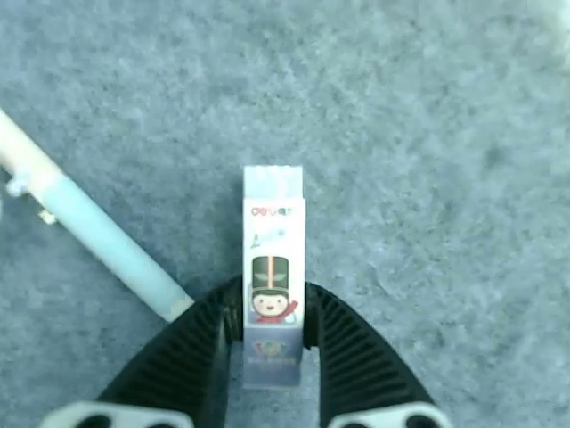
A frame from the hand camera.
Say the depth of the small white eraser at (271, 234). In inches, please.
4.4

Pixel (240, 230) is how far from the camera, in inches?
6.1

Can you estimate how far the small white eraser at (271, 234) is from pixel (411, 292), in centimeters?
7.5

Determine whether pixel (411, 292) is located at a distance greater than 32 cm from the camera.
no

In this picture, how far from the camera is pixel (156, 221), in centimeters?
15.4

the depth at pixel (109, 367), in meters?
0.169

